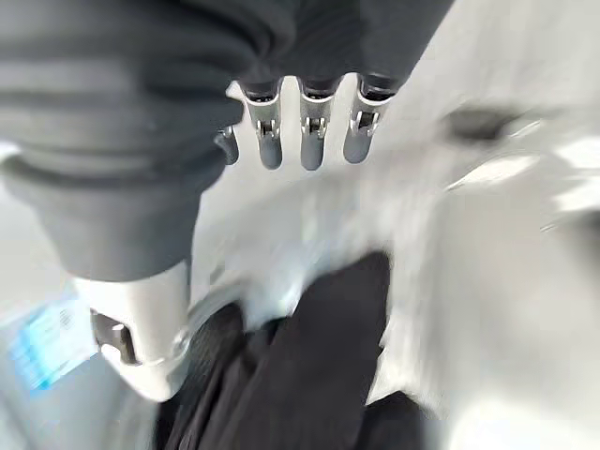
Input: Estimate, in the real 3D scene, the distance from the point at (117, 336) to the point at (51, 284). Use centimeters.
Output: 25.3 centimeters
Input: Please compare the point at (46, 314) and the point at (472, 139) and say which is nearer to the camera.
Output: The point at (46, 314)
Input: Tell me how far into the scene the point at (318, 203) sits, measured from the camera. Use centimeters.
Output: 61.4 centimeters
Input: i need the depth for the point at (175, 236)
Use centimeters.
Output: 6.1 centimeters
